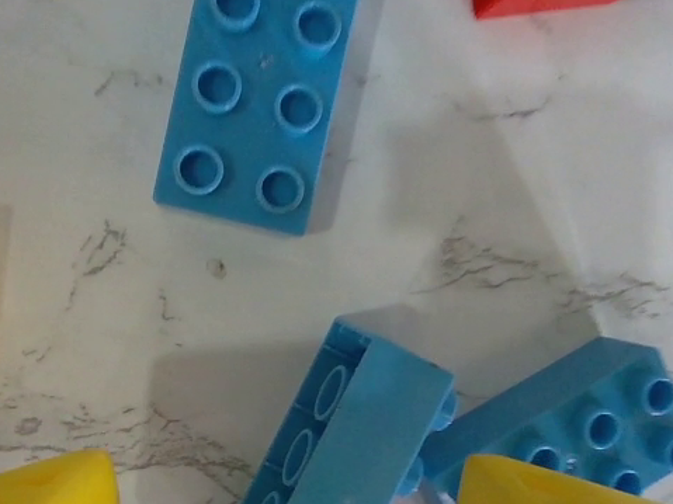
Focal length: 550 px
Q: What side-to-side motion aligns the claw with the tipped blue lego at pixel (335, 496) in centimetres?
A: right 0.9
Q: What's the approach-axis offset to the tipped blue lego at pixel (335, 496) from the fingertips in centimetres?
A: 0.7
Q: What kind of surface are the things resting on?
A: They are on a whitish surface with a grey-brown marble pattern.
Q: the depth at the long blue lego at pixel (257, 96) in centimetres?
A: 10.6
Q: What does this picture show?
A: Three blue toy building bricks lie on a pale marbled surface, with part of a red object at the top edge and yellow gripper tips at the bottom.
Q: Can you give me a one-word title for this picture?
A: Bricks
